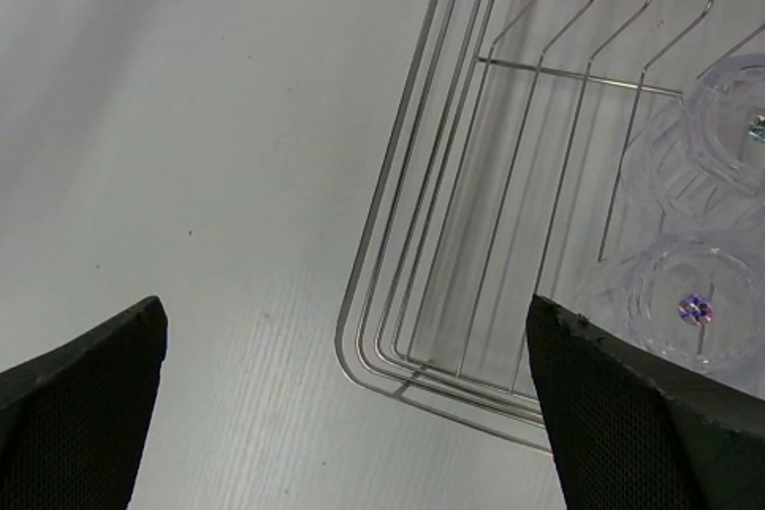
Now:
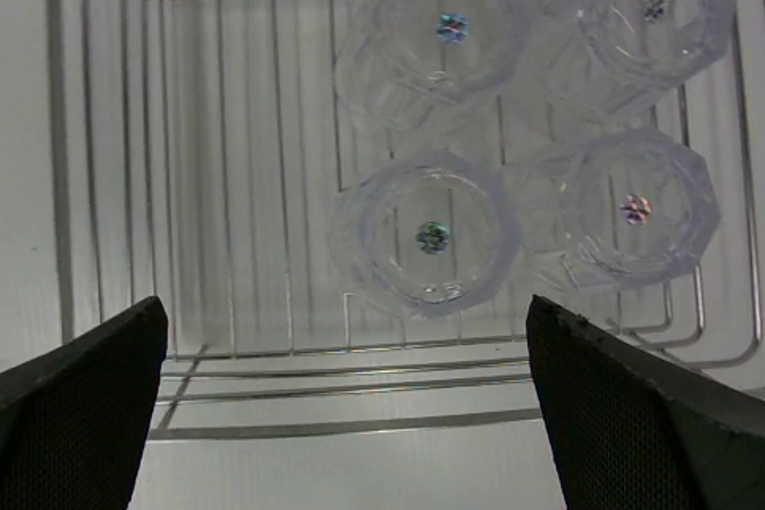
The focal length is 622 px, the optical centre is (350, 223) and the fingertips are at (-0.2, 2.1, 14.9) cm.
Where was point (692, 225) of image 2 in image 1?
out of view
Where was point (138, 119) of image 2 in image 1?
[439, 154]
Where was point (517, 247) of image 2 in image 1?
out of view
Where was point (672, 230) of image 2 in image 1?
out of view
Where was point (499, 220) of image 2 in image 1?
out of view
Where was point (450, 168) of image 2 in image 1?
[730, 252]
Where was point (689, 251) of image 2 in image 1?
out of view
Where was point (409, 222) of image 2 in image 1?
[675, 288]
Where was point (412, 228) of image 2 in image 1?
[677, 295]
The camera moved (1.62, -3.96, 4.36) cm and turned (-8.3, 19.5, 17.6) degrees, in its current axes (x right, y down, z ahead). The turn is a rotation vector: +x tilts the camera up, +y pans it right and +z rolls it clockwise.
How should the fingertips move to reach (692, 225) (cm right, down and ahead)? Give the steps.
Match in image 1: out of view, so can't triangulate
Depth ≈ 25.0 cm
Right of the camera ≈ 13.9 cm
Down from the camera ≈ 0.1 cm
Offset = (right, down, depth) − fingertips = (13.9, 0.1, 25.0) − (-0.2, 2.1, 14.9) = (14.1, -2.0, 10.1) cm
Would the fingertips close on that exact spot? no
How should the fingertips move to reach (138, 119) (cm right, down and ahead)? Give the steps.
Match in image 1: (439, 154)
Lens distortion: small
Corrected for the turn = (439, 154) rotated by (8.3, -19.5, -17.6) degrees = (187, 68)
Shift in y = 68 − 119 = -51 px
Pixels from centre = 68 − 223 = -155 px
Depth = (focal length × move down − pixels from centre × move ahead) / shift = (622 × (-3.96) − (-155) × 4.36) / (-51) = (-2463.12 − (-675.8)) / (-51) = -1787.32 / (-51) = 35.0 cm
Right of the camera = (x − centre x) × depth / focal length = (138 − 350) × 35.0 / 622 = -11.9 cm
Down from the camera = (y − centre y) × depth / focal length = (119 − 223) × 35.0 / 622 = -5.9 cm
Offset = (right, down, depth) − fingertips = (-11.9, -5.9, 35.0) − (-0.2, 2.1, 14.9) = (-11.7, -8.0, 20.1) cm
Would the fingertips close on that exact spot? no
